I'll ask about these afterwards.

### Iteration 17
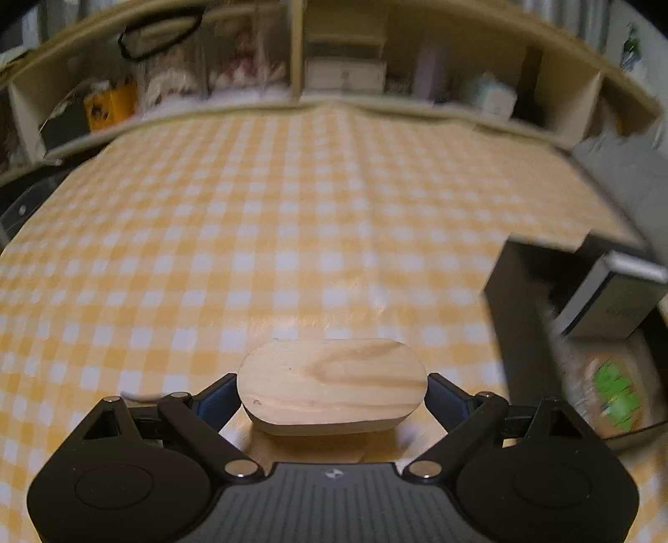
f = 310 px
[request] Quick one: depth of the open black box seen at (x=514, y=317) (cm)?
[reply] approx. 20 cm
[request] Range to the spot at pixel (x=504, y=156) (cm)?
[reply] approx. 43 cm
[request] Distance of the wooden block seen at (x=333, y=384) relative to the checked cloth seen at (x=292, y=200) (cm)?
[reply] approx. 24 cm
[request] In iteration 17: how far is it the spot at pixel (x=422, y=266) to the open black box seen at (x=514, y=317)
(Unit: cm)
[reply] approx. 10 cm
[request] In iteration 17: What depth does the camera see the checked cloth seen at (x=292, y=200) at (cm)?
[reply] approx. 32 cm

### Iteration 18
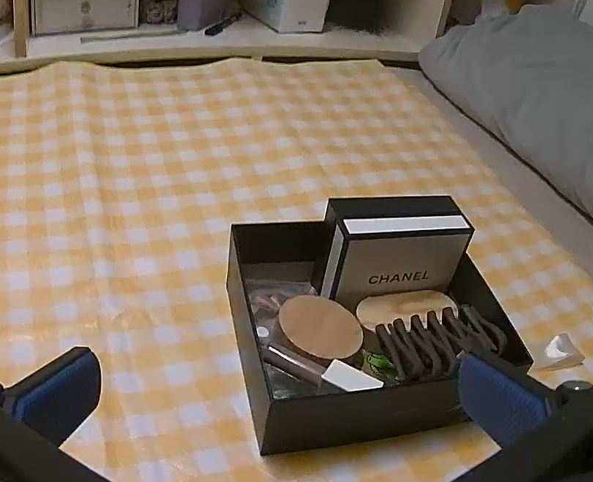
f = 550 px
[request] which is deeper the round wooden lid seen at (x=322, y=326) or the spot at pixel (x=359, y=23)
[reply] the spot at pixel (x=359, y=23)
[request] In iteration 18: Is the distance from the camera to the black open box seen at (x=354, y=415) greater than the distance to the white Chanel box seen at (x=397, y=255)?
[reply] no
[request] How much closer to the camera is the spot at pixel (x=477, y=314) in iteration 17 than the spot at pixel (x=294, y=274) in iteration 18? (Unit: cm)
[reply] 22 cm
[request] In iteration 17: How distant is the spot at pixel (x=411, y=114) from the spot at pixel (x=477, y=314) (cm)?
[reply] approx. 45 cm
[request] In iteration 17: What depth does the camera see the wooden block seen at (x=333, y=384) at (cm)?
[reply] approx. 13 cm
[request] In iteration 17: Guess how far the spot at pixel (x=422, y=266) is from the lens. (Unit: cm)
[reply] approx. 28 cm
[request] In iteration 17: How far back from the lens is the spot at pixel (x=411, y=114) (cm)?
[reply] approx. 50 cm
